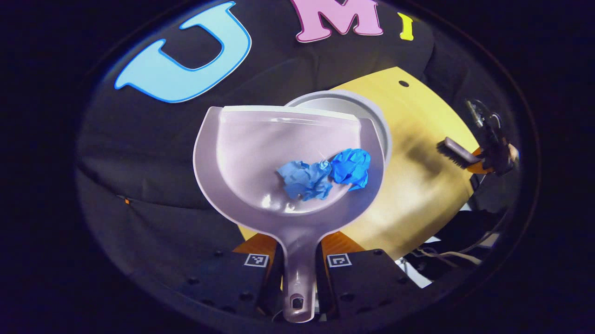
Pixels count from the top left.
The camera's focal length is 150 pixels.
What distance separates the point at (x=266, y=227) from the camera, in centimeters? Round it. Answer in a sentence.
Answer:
The distance from the camera to the point at (x=266, y=227) is 12 cm.
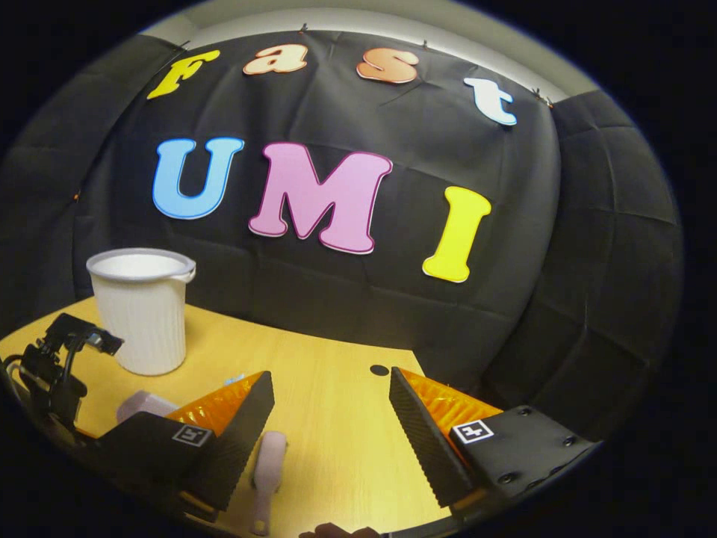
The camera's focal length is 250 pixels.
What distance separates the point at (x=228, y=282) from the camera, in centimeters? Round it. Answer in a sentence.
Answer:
The distance from the camera to the point at (x=228, y=282) is 59 cm.
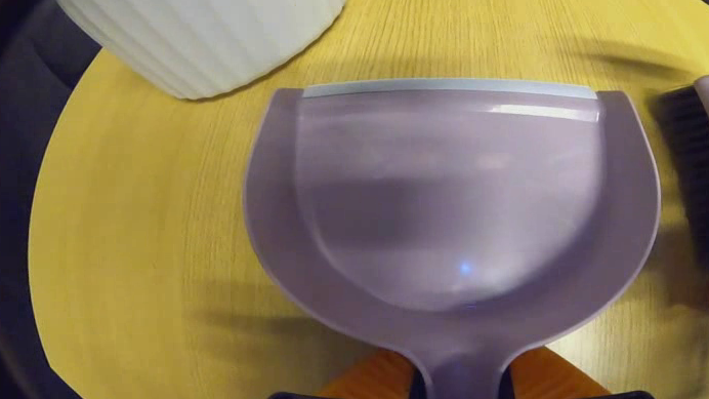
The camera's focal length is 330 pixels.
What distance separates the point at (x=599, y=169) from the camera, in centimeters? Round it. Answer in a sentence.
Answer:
The distance from the camera to the point at (x=599, y=169) is 13 cm.
